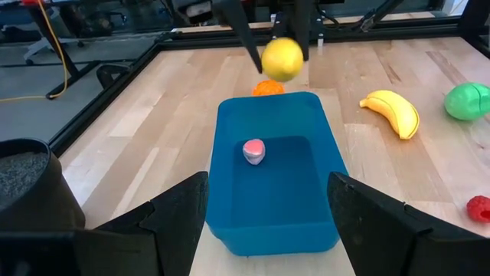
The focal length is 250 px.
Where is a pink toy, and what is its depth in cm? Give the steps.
Position in the image: (254, 146)
Edges: (254, 139), (254, 164)
Size in pixels = 164 − 139 = 25 px
Actual size ≈ 3.2 cm
Distance from the camera = focal length × actual size / size in pixels = 250 × 3.2 / 25 = 32.0 cm
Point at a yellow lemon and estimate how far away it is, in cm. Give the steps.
Position in the image: (283, 54)
Edges: (282, 37), (282, 81)
Size in pixels = 81 − 37 = 44 px
Actual size ≈ 4.3 cm
Distance from the camera = focal length × actual size / size in pixels = 250 × 4.3 / 44 = 24.4 cm
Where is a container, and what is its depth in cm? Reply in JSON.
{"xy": [269, 218], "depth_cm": 26.3}
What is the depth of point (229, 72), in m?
0.532
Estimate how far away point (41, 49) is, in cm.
338.3
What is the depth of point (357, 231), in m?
0.082
